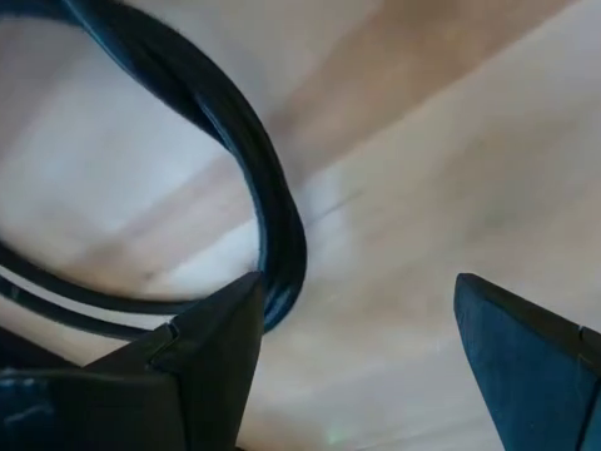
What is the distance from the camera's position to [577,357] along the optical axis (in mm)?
60

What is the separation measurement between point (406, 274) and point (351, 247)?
0.83 inches

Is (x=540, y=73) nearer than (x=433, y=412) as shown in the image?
Yes

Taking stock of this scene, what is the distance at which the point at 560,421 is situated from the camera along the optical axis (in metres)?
0.06

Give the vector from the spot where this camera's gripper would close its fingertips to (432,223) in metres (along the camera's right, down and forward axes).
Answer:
(0.021, -0.021, 0.008)

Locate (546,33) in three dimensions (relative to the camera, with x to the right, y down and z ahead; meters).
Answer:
(0.052, -0.041, 0.082)

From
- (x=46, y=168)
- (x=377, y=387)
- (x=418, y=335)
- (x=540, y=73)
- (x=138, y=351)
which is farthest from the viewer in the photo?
(x=377, y=387)

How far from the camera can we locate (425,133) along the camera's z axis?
0.329 ft

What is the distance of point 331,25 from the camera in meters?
0.09

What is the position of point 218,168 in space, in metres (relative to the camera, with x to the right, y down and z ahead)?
(-0.023, -0.016, 0.116)

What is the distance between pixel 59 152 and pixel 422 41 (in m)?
0.10

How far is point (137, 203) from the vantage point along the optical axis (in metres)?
0.13

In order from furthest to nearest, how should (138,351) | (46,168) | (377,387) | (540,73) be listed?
(377,387) > (46,168) > (540,73) > (138,351)

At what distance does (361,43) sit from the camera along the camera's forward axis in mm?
90

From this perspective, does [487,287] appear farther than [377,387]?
No

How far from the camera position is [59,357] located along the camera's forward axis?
18.8 centimetres

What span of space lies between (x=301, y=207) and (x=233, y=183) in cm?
2.1

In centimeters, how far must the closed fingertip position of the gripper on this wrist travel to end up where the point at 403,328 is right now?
4.8

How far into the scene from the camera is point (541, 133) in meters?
0.10

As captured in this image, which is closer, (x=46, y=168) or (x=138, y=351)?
(x=138, y=351)

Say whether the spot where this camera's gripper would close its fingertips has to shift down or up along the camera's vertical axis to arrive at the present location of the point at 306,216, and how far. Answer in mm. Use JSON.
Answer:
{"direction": "up", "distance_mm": 23}

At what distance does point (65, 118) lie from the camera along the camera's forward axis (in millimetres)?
113

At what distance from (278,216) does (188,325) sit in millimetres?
50

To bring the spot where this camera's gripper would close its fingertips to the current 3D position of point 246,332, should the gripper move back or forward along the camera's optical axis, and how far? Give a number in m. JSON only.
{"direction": "back", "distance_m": 0.019}

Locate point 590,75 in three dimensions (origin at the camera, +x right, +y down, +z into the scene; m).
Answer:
(0.065, -0.033, 0.086)

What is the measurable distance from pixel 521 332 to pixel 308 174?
0.07 meters

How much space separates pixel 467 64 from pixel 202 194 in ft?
0.26
